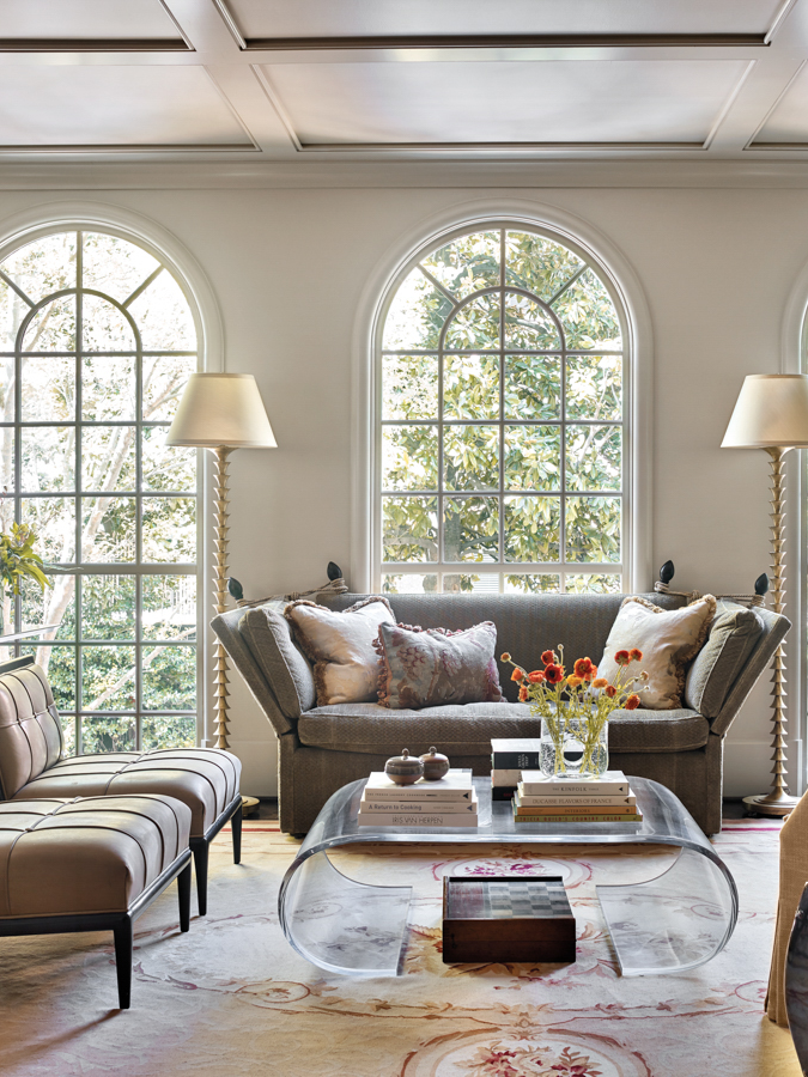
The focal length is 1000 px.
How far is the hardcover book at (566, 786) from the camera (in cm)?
277.0
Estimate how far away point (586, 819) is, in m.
2.73
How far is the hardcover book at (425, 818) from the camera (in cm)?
272.7
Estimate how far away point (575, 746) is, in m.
2.92
